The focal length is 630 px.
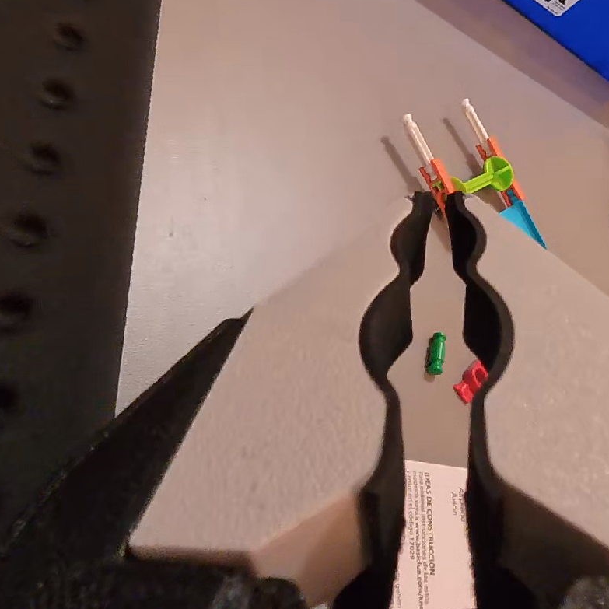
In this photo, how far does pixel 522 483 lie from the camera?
0.223ft

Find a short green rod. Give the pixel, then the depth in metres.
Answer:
[435,353], 0.251 metres

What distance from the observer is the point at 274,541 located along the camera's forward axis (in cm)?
6.8

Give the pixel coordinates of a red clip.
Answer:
(471, 381)

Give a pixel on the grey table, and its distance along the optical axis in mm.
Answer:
(259, 37), 272 mm

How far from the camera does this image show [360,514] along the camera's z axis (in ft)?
0.235

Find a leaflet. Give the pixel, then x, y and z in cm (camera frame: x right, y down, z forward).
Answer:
[425,547], at (4.2, 7.8, 20.5)

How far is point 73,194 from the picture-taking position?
7.28 inches

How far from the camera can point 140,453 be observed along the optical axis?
0.264 feet
